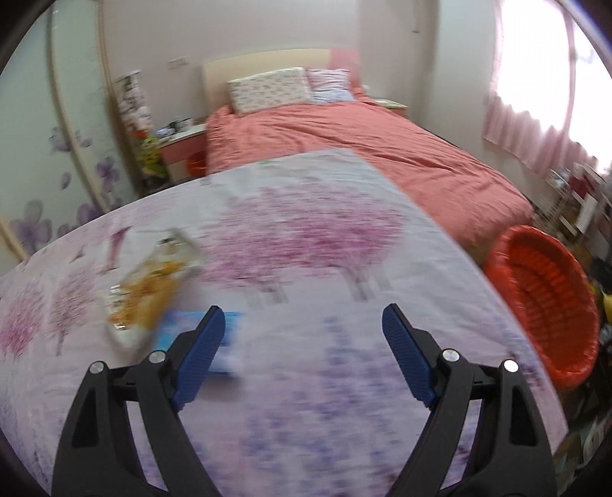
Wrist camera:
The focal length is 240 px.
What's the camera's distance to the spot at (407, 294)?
The depth is 196 millimeters.
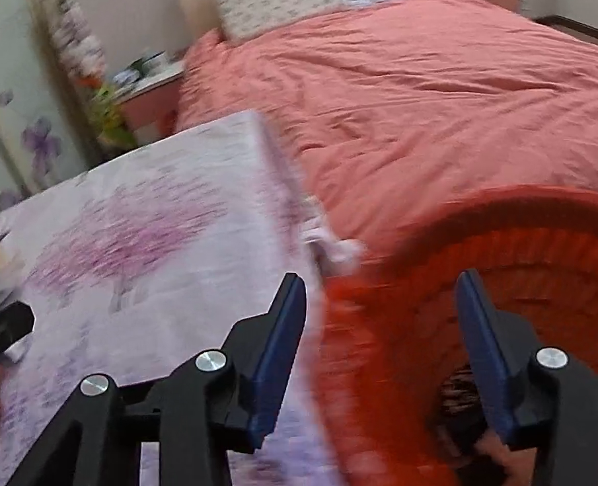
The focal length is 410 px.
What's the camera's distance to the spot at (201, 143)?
The depth is 494 millimeters.
